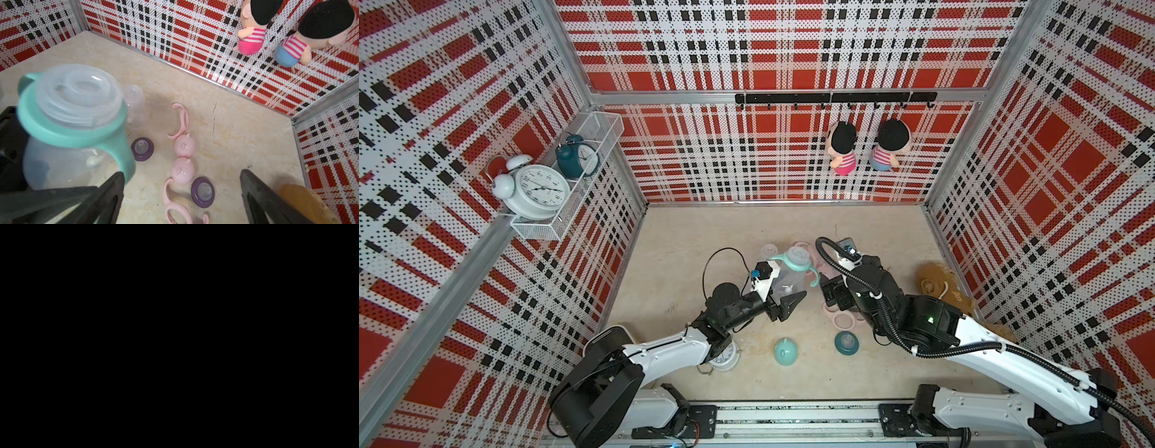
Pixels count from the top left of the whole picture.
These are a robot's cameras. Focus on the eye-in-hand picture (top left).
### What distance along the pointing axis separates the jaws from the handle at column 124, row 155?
0.7 in

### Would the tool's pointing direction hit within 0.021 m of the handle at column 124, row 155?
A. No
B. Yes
A

